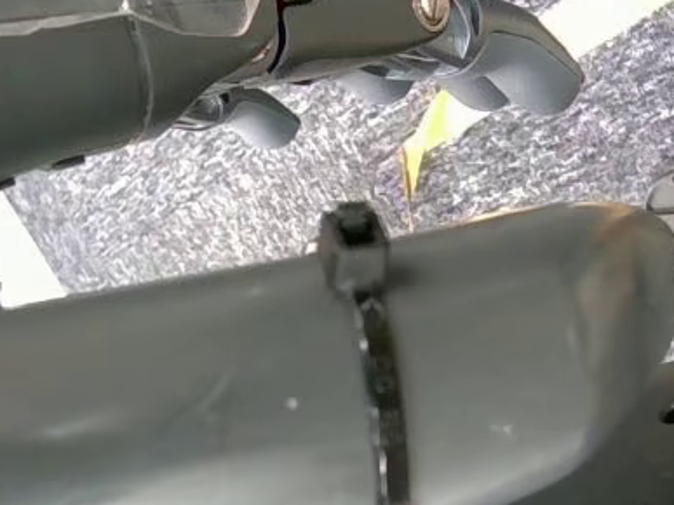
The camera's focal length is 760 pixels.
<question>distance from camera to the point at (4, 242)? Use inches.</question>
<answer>44.4 in</answer>
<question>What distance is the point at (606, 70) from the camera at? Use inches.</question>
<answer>23.3 in</answer>
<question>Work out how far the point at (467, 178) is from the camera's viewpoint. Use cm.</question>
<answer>69.3 cm</answer>
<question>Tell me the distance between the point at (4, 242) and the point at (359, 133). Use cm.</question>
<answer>64.6 cm</answer>
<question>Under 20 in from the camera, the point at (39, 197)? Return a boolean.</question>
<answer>false</answer>
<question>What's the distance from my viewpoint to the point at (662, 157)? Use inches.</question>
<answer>23.2 in</answer>
